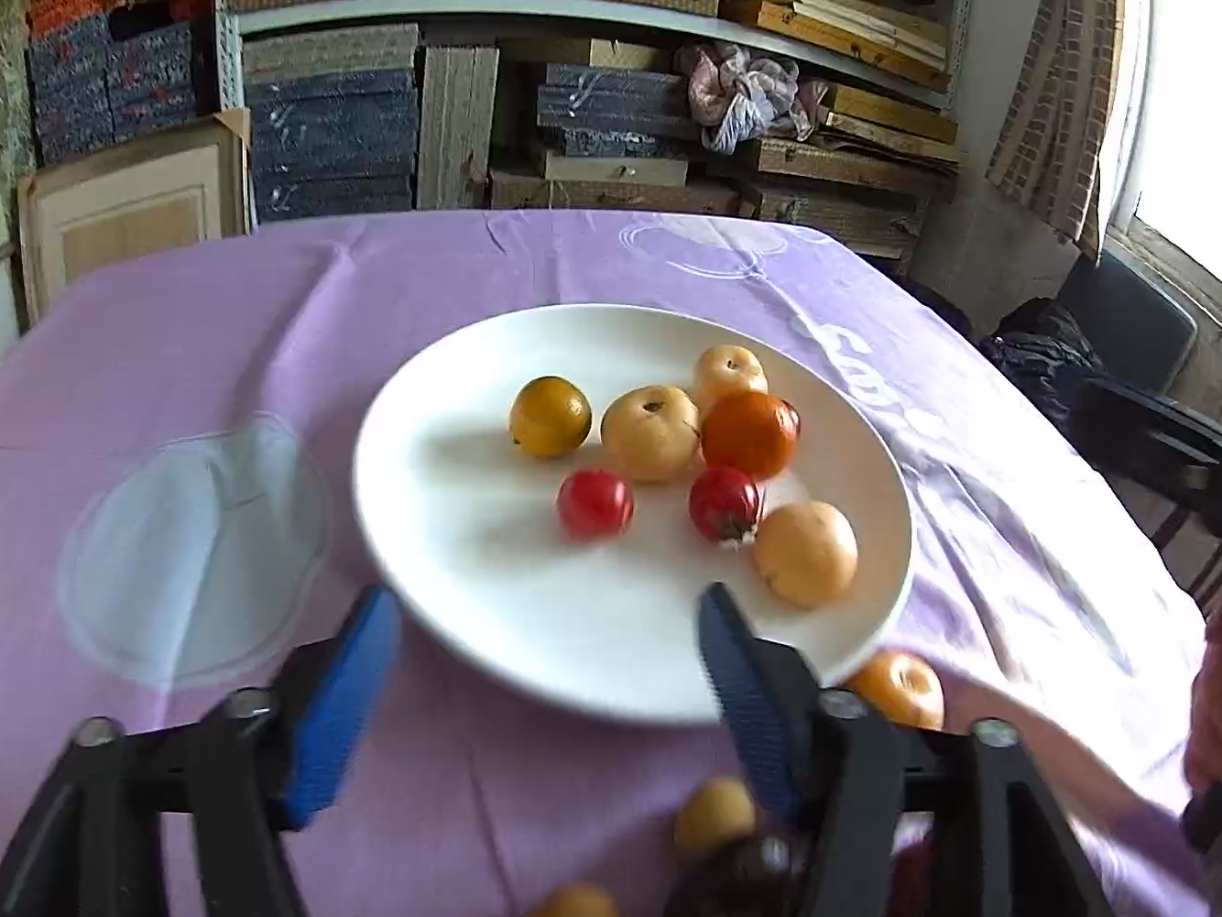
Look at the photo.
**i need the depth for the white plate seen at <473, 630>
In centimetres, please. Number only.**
18.4

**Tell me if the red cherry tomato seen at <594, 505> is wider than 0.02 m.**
yes

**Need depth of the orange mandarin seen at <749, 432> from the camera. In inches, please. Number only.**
9.7

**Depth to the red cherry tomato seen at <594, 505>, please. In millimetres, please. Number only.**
222

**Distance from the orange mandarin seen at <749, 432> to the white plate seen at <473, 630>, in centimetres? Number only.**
15.0

